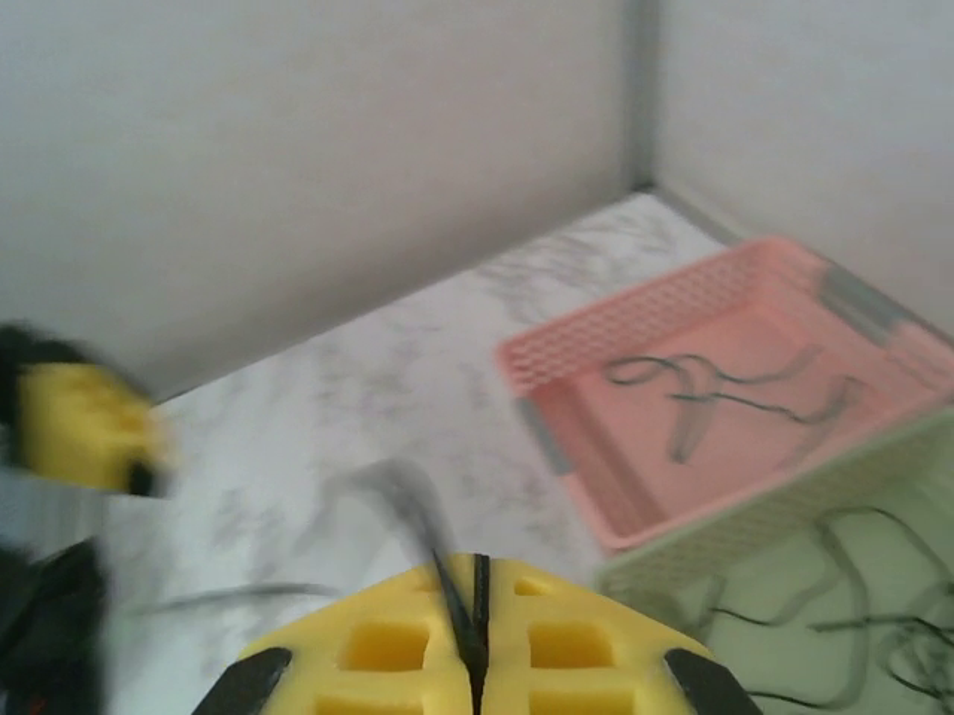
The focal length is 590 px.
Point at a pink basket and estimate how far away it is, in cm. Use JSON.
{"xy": [747, 309], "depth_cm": 58.5}
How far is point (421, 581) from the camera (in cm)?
8.1
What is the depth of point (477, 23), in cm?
60.6
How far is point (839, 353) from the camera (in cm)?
50.3
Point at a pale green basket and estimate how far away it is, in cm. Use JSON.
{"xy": [913, 453], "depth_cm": 40.6}
